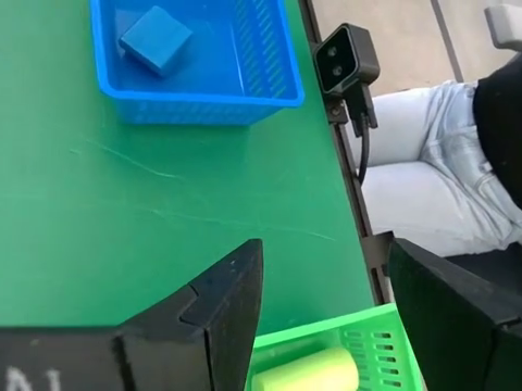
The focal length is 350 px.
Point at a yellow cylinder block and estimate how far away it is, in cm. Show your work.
Pixel: (305, 371)
Endpoints: (268, 369), (357, 369)
Size in pixels = 357 - 268 = 89 px
Actual size ~ 5.3 cm
Depth = focal length * actual size / size in pixels = 350 * 5.3 / 89 = 20.8 cm
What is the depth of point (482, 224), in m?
0.667
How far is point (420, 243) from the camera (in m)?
0.705
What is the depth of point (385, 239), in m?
0.294
